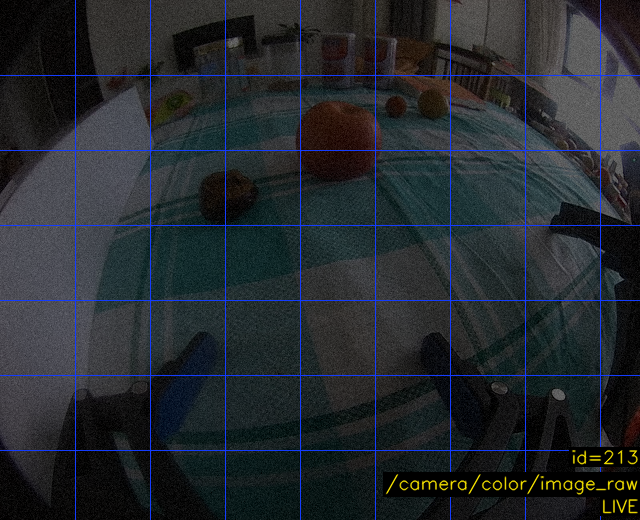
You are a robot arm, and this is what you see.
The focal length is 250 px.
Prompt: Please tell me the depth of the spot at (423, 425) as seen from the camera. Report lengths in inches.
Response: approximately 3.3 in

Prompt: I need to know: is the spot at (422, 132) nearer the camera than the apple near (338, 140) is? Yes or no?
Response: no

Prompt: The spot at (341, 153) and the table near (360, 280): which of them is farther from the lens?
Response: the spot at (341, 153)

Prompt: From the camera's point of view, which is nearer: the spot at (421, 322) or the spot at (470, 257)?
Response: the spot at (421, 322)

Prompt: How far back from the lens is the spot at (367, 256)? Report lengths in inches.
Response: approximately 5.6 in

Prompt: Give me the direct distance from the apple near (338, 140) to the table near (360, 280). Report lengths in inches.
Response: approximately 3.8 in

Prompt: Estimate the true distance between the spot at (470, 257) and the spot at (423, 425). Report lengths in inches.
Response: approximately 4.2 in

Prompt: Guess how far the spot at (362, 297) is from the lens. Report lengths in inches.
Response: approximately 4.9 in

